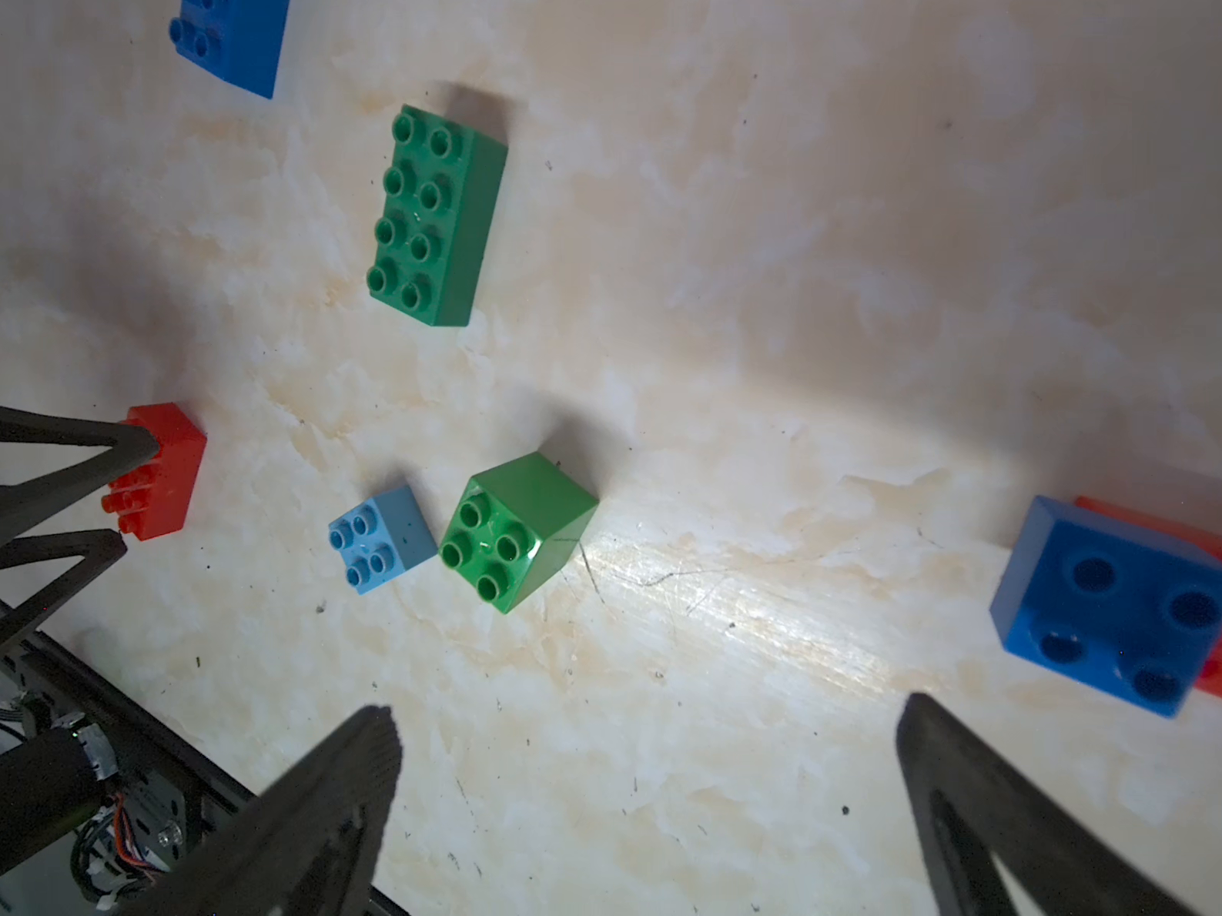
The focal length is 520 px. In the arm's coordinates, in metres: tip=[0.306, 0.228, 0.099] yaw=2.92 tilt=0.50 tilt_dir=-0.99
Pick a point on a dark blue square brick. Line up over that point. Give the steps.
Dark blue square brick: at (1113, 603)
Going straight down, the gripper lands at: (747, 567)
Error right in the image ≈ 0.084 m
Error up in the image ≈ 0.017 m (as if seen from straight overhead; perspective puts the point's pixel below the landing spot)
Image right, in the arm's axes = (cos(yaw), sin(yaw)) = (cos(2.92), sin(2.92)) = (-0.976, 0.220)
Image up, in the arm's axes = (-sin(yaw), cos(yaw)) = (-0.220, -0.976)
Move = error right × image right + error up × image up = 0.084 × (-0.976, 0.220) + 0.017 × (-0.220, -0.976) = (-0.086, 0.002) m
Target = tip + move = (0.306, 0.228) + (-0.086, 0.002) = (0.220, 0.230) m
Length of the move = √((-0.086)² + 0.002²) = 0.086 m
Lined up already (within 0.02 m)? 0.086 ≥ 0.02, so no
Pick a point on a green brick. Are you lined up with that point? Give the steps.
Green brick: at (440, 182)
Going straight down, the gripper lands at: (747, 567)
Error right in the image ≈ -0.102 m
Error up in the image ≈ 0.122 m
Image right, in the arm's axes = (cos(yaw), sin(yaw)) = (cos(2.92), sin(2.92)) = (-0.976, 0.220)
Image up, in the arm's axes = (-sin(yaw), cos(yaw)) = (-0.220, -0.976)
Move = error right × image right + error up × image up = -0.102 × (-0.976, 0.220) + 0.122 × (-0.220, -0.976) = (0.073, -0.142) m
Target = tip + move = (0.306, 0.228) + (0.073, -0.142) = (0.379, 0.086) m
Length of the move = √(0.073² + (-0.142)²) = 0.160 m
Lined up (within 0.02 m)? 0.160 ≥ 0.02, so no
